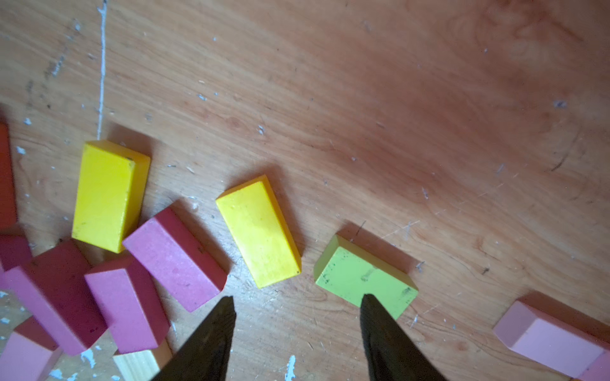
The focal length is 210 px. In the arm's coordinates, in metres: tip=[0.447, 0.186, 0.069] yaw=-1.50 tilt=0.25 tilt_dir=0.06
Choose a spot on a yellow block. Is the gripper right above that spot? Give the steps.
Yellow block: at (260, 231)
Spot straight below the gripper: (300, 258)
Offset right in the picture ≈ -0.024 m
Offset up in the picture ≈ 0.019 m
Picture right, in the arm's axes = (cos(yaw), sin(yaw)) = (cos(-1.50), sin(-1.50)) = (0.071, -0.997)
Picture up, in the arm's axes = (-sin(yaw), cos(yaw)) = (0.997, 0.071)
Move = offset right × picture right + offset up × picture up = -0.024 × (0.071, -0.997) + 0.019 × (0.997, 0.071) = (0.017, 0.025) m
Goal = tip + move = (0.447, 0.186) + (0.017, 0.025) = (0.464, 0.211) m
Distance to move = √(0.017² + 0.025²) = 0.030 m
Lined up (within 0.02 m)? 0.030 ≥ 0.02, so no
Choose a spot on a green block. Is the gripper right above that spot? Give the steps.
Green block: at (362, 277)
Spot straight below the gripper: (300, 258)
Offset right in the picture ≈ 0.039 m
Offset up in the picture ≈ -0.010 m
Picture right, in the arm's axes = (cos(yaw), sin(yaw)) = (cos(-1.50), sin(-1.50)) = (0.071, -0.997)
Picture up, in the arm's axes = (-sin(yaw), cos(yaw)) = (0.997, 0.071)
Move = offset right × picture right + offset up × picture up = 0.039 × (0.071, -0.997) + (-0.010) × (0.997, 0.071) = (-0.007, -0.040) m
Goal = tip + move = (0.447, 0.186) + (-0.007, -0.040) = (0.440, 0.146) m
Distance to move = √((-0.007)² + (-0.040)²) = 0.041 m
Lined up (within 0.02 m)? 0.041 ≥ 0.02, so no
